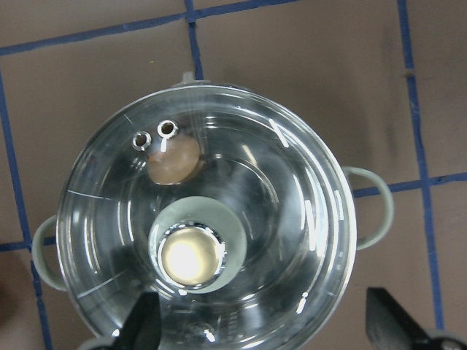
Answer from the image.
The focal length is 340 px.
the tan egg at (169, 167) measured length (inches): 2.3
